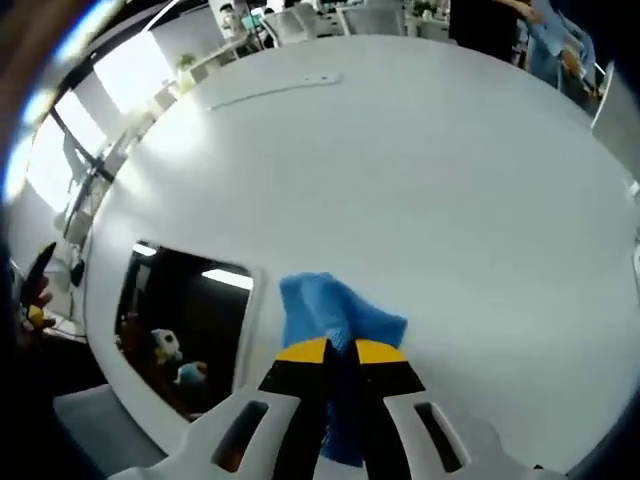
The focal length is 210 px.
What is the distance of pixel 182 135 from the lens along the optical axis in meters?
0.325

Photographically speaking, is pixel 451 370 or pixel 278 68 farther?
pixel 278 68

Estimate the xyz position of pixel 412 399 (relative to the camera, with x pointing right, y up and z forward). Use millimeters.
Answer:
(28, -54, 55)

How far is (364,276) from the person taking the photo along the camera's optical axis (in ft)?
0.478

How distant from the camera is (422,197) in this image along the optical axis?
164mm

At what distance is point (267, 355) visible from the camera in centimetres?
13.2

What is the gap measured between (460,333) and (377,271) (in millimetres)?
76

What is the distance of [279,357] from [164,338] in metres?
0.156

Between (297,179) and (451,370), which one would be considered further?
(297,179)

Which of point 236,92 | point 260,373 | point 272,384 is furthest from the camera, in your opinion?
point 236,92

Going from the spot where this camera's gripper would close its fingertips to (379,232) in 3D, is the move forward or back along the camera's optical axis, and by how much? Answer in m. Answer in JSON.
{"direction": "forward", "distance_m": 0.030}

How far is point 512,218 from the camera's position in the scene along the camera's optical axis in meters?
0.141

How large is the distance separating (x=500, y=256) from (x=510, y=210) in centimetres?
5.4

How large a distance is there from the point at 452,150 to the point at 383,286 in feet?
0.540

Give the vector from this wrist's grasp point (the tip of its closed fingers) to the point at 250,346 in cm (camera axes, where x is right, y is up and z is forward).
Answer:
(-7.1, -1.9, 0.7)

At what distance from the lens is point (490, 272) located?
129 millimetres

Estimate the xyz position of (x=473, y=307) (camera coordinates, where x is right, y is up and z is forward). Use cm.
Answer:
(10.1, -4.5, 12.2)

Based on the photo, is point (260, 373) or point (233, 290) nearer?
point (260, 373)

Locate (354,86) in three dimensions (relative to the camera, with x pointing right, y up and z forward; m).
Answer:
(0.037, 0.254, 0.268)

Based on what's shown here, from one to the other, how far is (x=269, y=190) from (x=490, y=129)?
29.2 centimetres

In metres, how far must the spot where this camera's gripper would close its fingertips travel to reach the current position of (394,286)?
0.043

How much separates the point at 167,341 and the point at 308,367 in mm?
165

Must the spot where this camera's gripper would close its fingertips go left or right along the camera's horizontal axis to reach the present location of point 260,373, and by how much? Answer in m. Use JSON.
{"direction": "left", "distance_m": 0.063}

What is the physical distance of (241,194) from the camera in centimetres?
20.0

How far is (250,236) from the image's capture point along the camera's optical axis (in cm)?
17.6

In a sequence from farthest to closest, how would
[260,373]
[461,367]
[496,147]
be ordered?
[496,147] > [260,373] > [461,367]

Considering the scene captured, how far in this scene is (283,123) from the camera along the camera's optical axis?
0.804ft
